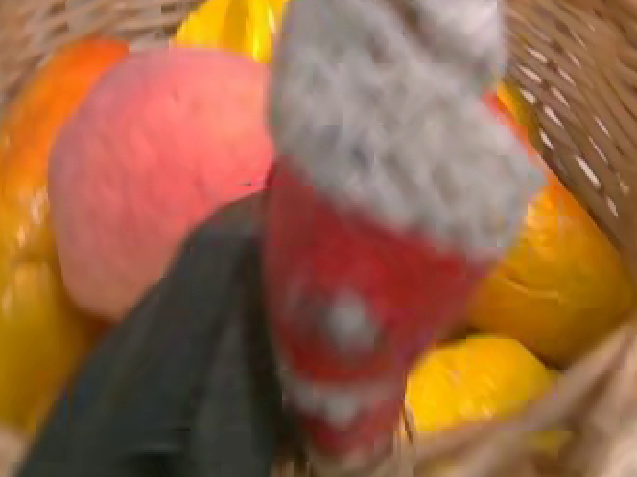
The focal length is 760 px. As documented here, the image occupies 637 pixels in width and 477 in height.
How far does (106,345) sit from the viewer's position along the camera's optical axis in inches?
2.78

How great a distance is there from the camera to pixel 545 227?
7.40 inches

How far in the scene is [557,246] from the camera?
187 mm

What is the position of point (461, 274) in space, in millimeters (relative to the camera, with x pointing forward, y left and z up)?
(62, -12, -3)

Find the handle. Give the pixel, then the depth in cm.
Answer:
[378, 138], 5.8 cm

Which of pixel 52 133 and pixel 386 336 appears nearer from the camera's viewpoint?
pixel 386 336

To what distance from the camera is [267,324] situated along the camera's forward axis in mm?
74

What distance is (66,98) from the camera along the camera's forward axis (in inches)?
7.49

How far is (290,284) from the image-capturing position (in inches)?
2.64

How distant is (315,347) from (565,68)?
0.605 ft

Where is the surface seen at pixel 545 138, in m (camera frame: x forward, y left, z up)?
(0.236, -0.073, 0.032)

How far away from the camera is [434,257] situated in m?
0.060

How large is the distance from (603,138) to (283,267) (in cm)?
16.7

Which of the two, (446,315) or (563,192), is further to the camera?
(563,192)

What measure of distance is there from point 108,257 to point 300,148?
10.2cm

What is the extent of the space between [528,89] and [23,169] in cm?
15.5

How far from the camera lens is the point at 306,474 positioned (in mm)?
86
